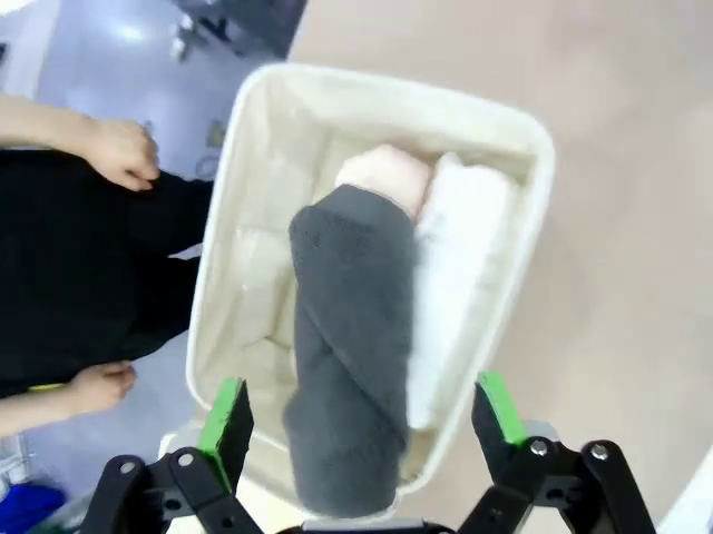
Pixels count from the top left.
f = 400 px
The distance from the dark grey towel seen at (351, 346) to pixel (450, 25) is 0.31 metres.
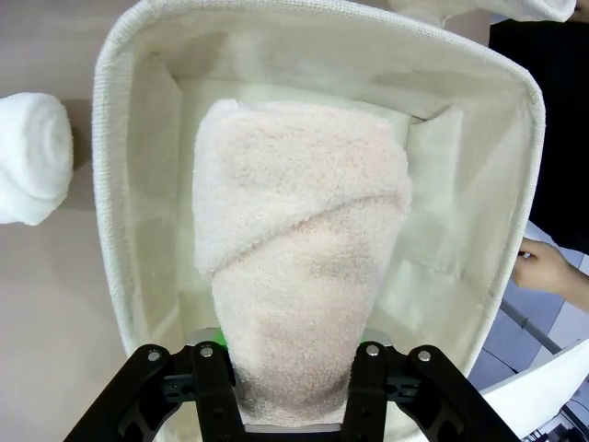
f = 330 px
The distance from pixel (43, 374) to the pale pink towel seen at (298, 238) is 0.34 metres.
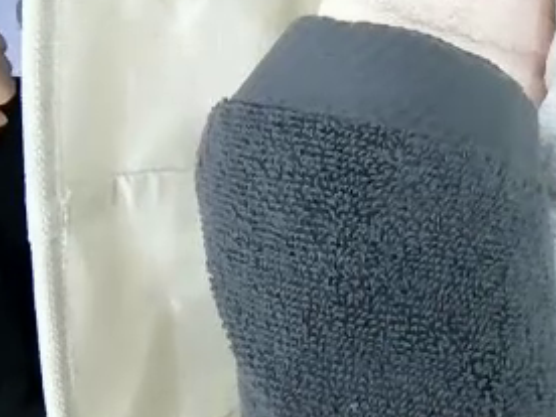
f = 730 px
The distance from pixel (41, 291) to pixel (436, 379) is 0.15 metres.
